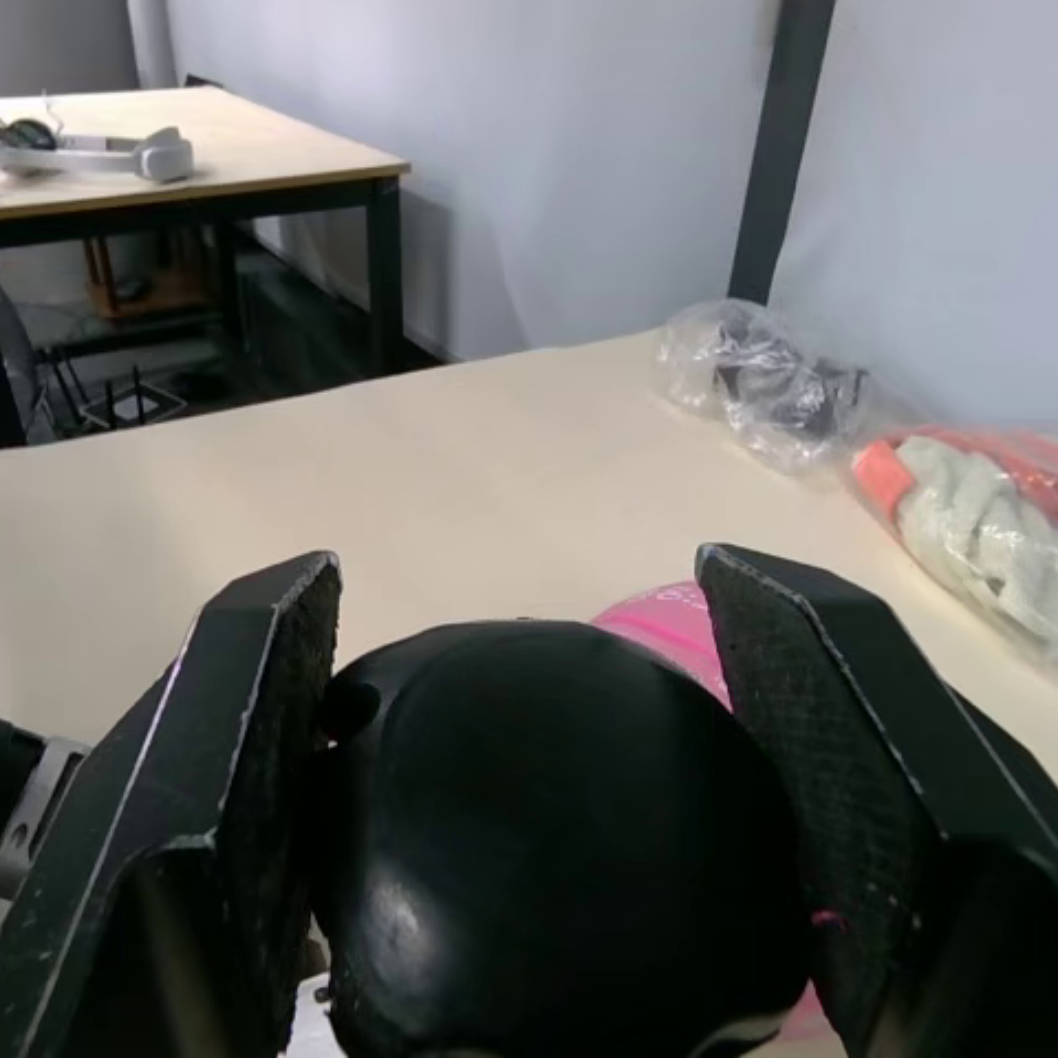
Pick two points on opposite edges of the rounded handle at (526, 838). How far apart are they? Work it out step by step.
True size ≈ 4.2 cm
Edges: (314, 838), (796, 838)
Size in the image = 796 - 314 = 482 px
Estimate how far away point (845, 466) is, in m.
0.694
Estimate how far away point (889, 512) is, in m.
0.627
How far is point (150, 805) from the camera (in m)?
0.058
